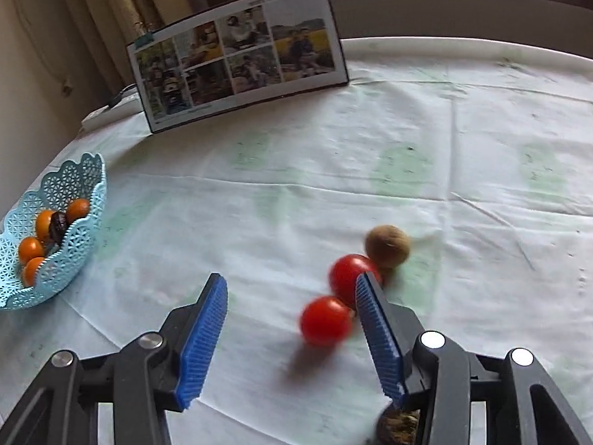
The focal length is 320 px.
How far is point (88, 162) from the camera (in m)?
0.315
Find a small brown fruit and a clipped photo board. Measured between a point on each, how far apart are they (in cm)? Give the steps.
Small brown fruit: pixel (386, 244), depth ≈ 17.0 cm
Clipped photo board: pixel (273, 44), depth ≈ 36.2 cm
Difference across the image ≈ 23.2 cm
Depth difference = 36.2 - 17.0 = 19.2 cm
Total distance = √(difference across the image² + depth difference²) = √(23.2² + 19.2²) = 30.1 cm
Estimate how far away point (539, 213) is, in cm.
16.8
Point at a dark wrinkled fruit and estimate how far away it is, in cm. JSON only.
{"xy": [59, 225], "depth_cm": 25.9}
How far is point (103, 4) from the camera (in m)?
0.665
